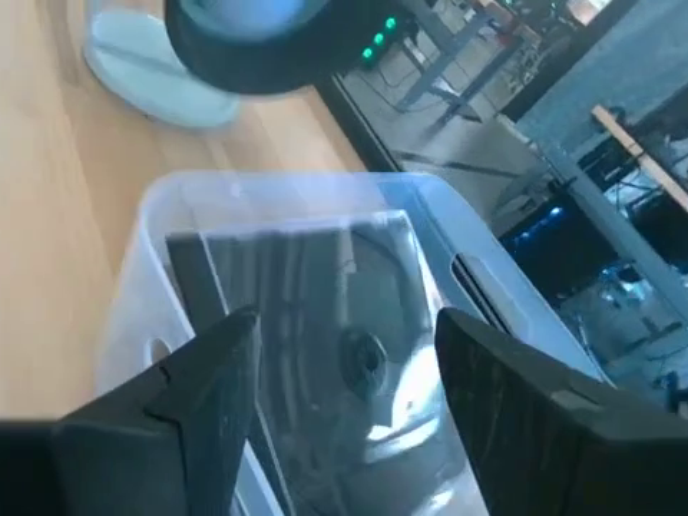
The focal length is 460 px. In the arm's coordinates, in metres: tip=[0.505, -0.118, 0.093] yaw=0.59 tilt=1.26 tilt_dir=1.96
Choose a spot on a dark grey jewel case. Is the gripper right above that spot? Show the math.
Dark grey jewel case: pixel (323, 323)
Spot straight below the gripper: (194, 482)
Offset right in the picture ≈ 0.020 m
Offset up in the picture ≈ 0.043 m
Picture right, in the arm's axes = (cos(yaw), sin(yaw)) = (cos(0.59), sin(0.59)) = (0.831, 0.556)
Picture up, in the arm's axes = (-sin(yaw), cos(yaw)) = (-0.556, 0.831)
Move = offset right × picture right + offset up × picture up = 0.020 × (0.831, 0.556) + 0.043 × (-0.556, 0.831) = (-0.007, 0.047) m
Goal = tip + move = (0.505, -0.118) + (-0.007, 0.047) = (0.498, -0.071) m
Length of the move = √((-0.007)² + 0.047²) = 0.048 m
Lined up (within 0.02 m)? 0.048 ≥ 0.02, so no
